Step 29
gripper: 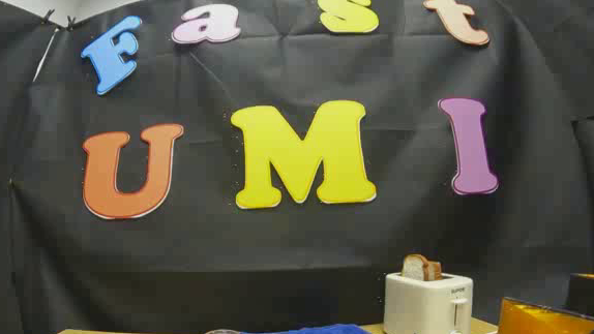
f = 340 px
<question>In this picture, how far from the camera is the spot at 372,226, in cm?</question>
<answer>72.4</answer>
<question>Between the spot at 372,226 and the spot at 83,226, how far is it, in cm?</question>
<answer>70.5</answer>
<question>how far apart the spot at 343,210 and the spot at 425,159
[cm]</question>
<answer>26.2</answer>
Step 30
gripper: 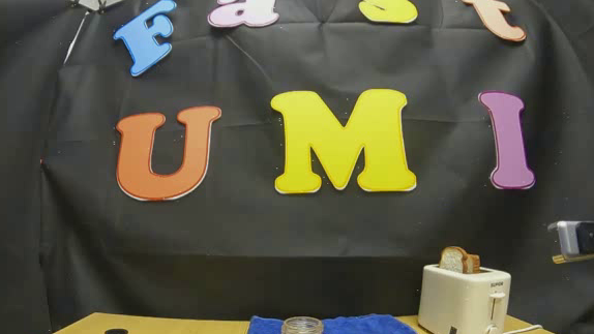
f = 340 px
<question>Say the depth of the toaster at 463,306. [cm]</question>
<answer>48.2</answer>
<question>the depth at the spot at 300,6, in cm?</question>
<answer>94.6</answer>
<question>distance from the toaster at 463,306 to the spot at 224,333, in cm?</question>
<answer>46.5</answer>
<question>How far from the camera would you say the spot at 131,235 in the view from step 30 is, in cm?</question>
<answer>70.7</answer>
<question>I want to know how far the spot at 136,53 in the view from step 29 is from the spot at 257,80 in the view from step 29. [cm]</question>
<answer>44.4</answer>
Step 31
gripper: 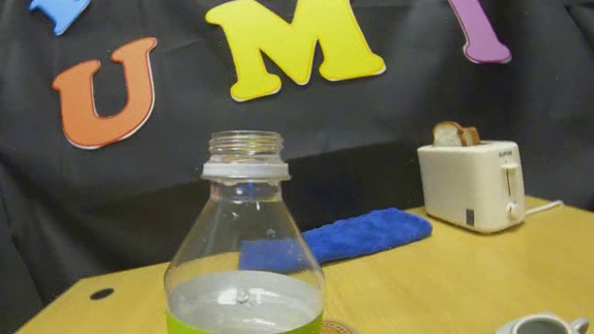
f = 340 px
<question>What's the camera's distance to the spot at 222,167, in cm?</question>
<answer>11.0</answer>
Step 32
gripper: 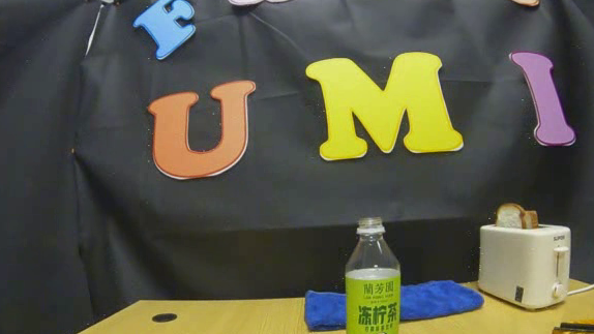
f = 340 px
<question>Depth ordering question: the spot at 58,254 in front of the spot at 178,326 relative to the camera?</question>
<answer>no</answer>
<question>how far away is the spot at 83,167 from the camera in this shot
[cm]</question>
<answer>76.7</answer>
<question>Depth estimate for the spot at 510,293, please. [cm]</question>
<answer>47.2</answer>
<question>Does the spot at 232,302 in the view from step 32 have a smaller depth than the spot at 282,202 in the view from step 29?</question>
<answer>yes</answer>
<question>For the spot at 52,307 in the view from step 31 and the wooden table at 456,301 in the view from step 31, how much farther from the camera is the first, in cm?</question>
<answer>13.5</answer>
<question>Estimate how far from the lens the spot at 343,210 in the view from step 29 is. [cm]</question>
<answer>73.4</answer>
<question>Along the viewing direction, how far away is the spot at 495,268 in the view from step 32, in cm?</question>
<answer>53.4</answer>
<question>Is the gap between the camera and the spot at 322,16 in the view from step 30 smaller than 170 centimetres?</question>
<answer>yes</answer>
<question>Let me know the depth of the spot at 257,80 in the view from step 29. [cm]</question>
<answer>86.5</answer>
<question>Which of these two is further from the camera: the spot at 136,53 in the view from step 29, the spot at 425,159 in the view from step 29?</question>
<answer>spot at 136,53 in the view from step 29</answer>
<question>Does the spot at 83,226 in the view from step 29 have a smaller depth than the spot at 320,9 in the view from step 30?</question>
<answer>yes</answer>
